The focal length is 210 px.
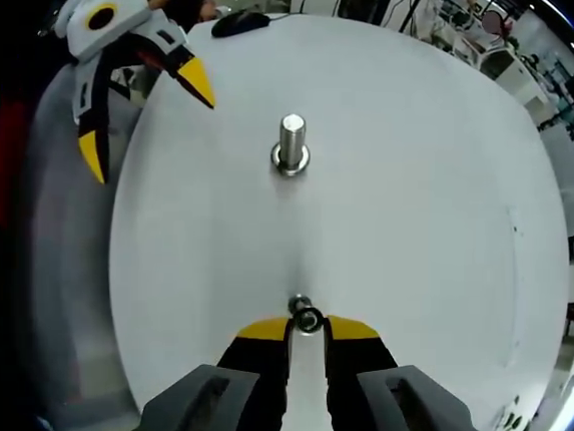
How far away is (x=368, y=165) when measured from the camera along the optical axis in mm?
208

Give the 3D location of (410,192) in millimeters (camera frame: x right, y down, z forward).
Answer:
(133, -26, 203)

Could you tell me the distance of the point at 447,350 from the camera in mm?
158

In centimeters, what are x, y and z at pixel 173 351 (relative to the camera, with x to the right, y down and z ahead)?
(-11.5, 13.2, 15.8)

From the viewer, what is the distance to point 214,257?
183 mm

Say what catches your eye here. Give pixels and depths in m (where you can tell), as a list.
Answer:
- large upright bolt [292, 141]: 0.151 m
- computer mouse [239, 22]
- small washer [307, 322]: 0.119 m

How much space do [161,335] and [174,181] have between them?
158mm

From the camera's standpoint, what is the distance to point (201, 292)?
0.573 feet

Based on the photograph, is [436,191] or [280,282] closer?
[280,282]

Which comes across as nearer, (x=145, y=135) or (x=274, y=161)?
(x=274, y=161)

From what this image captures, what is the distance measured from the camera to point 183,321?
167 mm

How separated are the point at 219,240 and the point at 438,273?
227 millimetres

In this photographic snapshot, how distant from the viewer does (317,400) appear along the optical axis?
14.9 centimetres

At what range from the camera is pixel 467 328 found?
164mm

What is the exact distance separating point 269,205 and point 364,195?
9.2cm

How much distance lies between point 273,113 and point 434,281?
0.255 meters

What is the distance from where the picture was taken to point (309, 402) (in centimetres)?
14.8

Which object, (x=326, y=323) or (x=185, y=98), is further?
(x=185, y=98)
